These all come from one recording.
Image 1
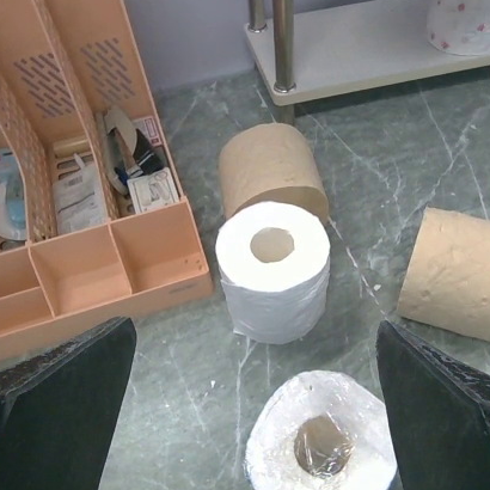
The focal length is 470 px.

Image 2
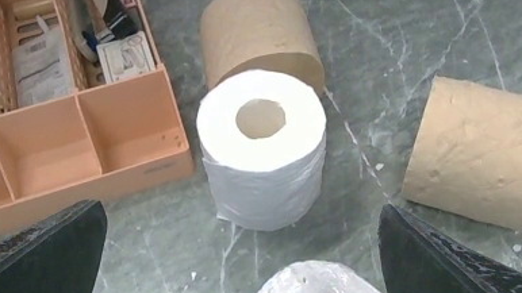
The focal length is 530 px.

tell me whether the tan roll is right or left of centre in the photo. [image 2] right
